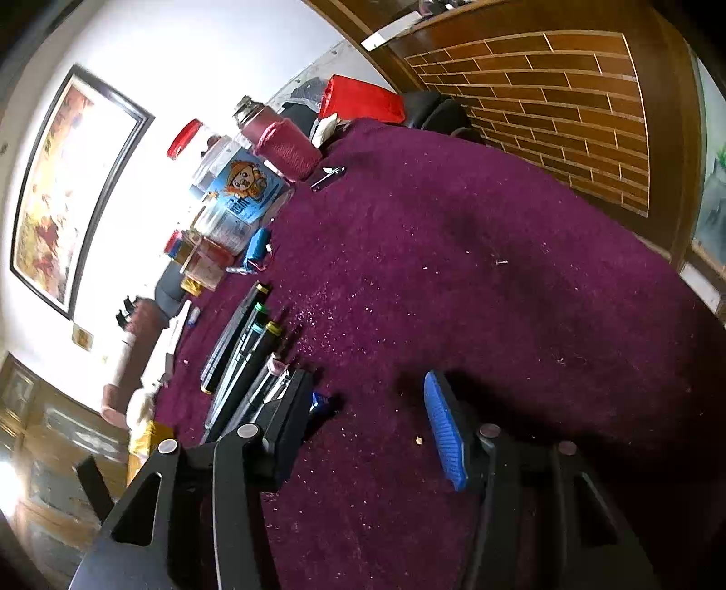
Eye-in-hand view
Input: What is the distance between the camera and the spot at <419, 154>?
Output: 21.5 centimeters
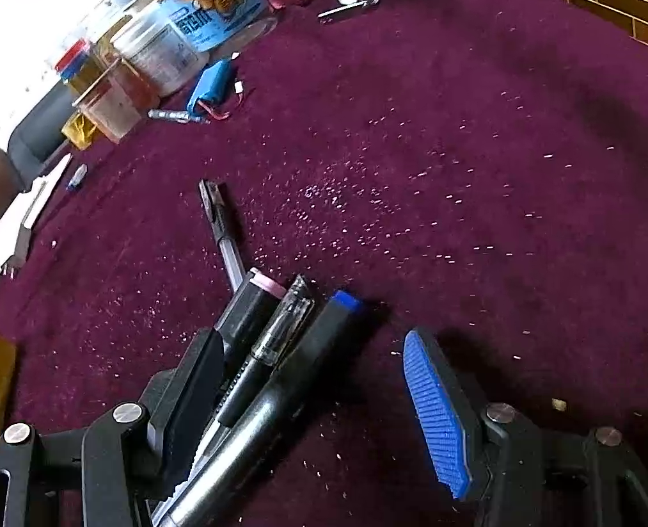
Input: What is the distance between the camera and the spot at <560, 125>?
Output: 14.1 centimeters
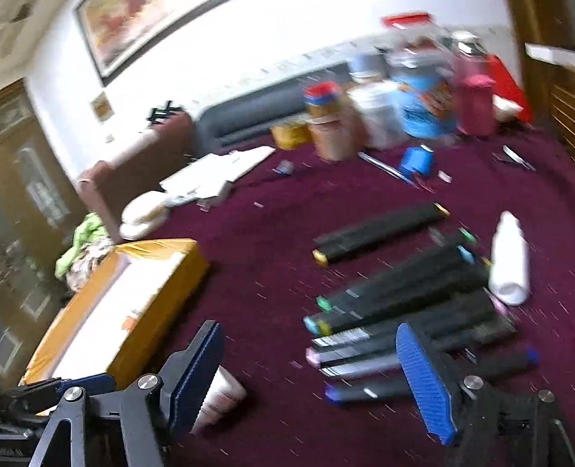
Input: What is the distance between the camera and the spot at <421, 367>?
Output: 7.8 centimeters
